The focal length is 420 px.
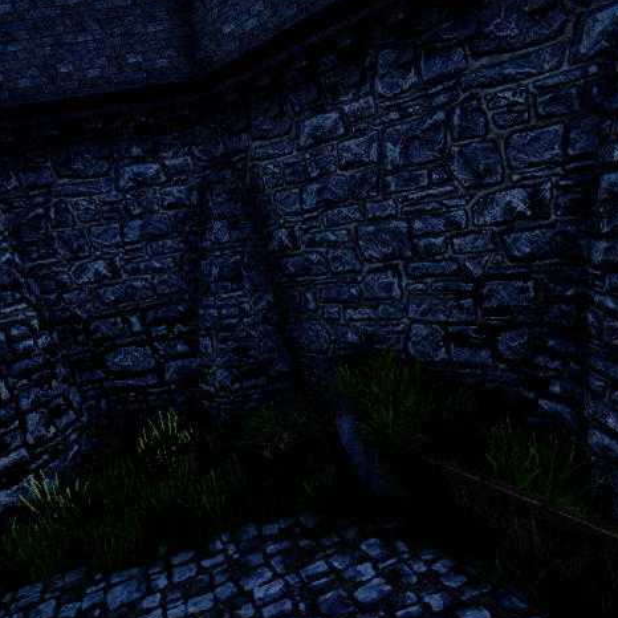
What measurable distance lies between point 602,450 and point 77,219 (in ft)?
37.1

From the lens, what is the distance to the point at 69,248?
33.7ft

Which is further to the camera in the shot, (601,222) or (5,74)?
(5,74)

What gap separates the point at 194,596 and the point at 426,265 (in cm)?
634

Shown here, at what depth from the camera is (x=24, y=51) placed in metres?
8.98

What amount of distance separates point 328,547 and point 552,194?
241 inches

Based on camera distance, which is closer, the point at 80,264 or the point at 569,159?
the point at 569,159

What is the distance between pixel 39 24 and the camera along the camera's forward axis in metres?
8.93

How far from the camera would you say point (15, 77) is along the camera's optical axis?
9.04m

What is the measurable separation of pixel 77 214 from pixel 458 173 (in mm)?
8688

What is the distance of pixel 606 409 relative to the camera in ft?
19.0

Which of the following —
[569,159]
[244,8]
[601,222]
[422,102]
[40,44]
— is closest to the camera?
[601,222]

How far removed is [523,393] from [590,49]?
5.23 metres

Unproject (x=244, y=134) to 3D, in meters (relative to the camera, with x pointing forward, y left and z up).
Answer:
(9.82, 1.53, 4.08)

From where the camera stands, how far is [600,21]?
18.8 ft

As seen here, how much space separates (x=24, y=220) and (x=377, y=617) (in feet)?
35.5

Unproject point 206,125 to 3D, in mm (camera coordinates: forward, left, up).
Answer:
(10180, 2521, 4474)

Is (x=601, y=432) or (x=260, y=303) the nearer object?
(x=601, y=432)

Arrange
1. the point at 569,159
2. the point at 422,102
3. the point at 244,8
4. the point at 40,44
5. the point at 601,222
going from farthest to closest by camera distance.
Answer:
the point at 40,44
the point at 244,8
the point at 422,102
the point at 569,159
the point at 601,222

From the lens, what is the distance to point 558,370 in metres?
6.81

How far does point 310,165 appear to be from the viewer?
8.96 meters

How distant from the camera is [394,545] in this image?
575cm

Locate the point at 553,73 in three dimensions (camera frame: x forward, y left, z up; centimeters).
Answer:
(617, -349, 338)
